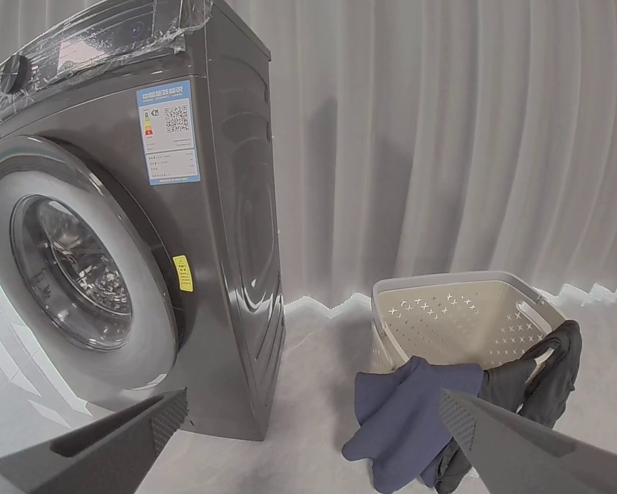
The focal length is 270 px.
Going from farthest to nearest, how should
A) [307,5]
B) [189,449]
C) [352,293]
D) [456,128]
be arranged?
[352,293] → [456,128] → [307,5] → [189,449]

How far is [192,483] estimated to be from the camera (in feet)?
1.464

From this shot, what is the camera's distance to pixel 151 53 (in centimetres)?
22.2

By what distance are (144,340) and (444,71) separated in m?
1.004

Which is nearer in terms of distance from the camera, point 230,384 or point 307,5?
point 230,384

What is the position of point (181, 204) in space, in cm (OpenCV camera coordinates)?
(-14.9, -5.2, 30.2)

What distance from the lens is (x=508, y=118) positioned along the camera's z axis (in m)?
0.711

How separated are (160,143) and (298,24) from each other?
2.266 ft

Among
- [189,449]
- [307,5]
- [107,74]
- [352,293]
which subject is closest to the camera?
[107,74]

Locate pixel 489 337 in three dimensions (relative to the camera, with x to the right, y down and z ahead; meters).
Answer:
(0.477, 0.235, 0.616)

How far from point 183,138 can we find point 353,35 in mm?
662

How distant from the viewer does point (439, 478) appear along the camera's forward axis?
0.387 meters

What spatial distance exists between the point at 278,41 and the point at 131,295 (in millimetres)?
753

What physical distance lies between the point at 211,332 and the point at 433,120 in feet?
2.694

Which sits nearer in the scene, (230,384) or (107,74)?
(107,74)

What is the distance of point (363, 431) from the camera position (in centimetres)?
40.8

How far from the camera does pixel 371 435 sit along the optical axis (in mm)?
396

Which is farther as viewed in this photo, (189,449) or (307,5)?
(307,5)

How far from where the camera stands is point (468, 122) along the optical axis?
0.710 meters

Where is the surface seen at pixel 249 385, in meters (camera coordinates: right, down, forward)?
(-0.105, 0.249, 0.449)

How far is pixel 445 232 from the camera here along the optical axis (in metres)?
0.872

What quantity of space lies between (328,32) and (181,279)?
73.5 centimetres

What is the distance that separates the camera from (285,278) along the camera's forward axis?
0.994 m
